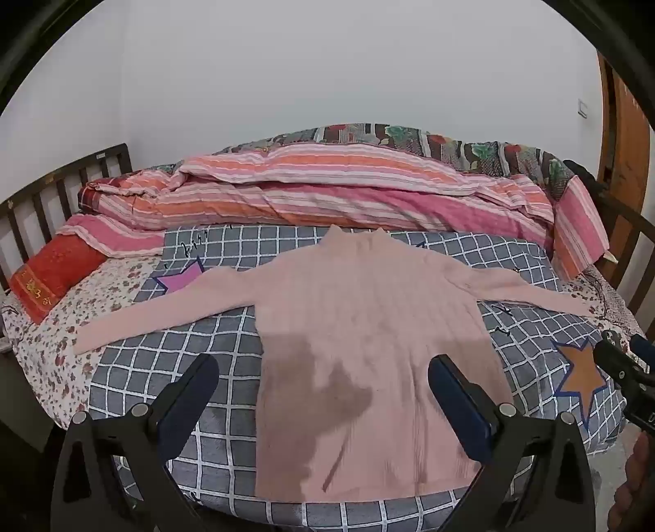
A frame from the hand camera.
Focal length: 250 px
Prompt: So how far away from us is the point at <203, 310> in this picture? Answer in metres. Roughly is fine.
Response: 0.37 metres

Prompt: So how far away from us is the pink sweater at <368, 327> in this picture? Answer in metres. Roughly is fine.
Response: 0.35 metres

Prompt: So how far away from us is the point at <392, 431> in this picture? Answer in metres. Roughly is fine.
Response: 0.23 metres

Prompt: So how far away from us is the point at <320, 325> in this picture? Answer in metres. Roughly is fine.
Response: 0.36 metres

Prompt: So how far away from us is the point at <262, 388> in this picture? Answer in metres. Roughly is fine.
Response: 0.26 metres

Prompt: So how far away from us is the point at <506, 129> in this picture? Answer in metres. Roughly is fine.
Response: 0.55 metres

